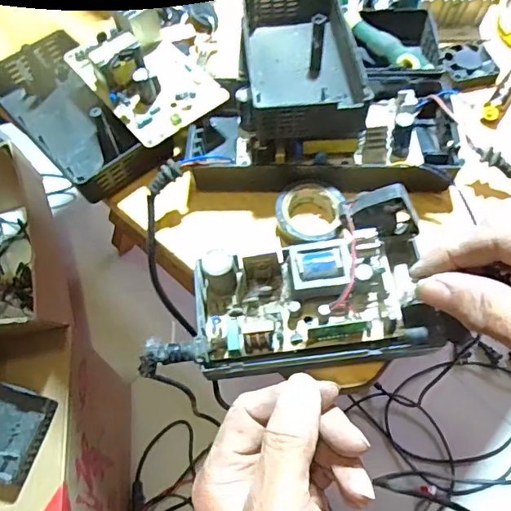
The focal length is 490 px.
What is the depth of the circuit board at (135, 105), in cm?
34.1
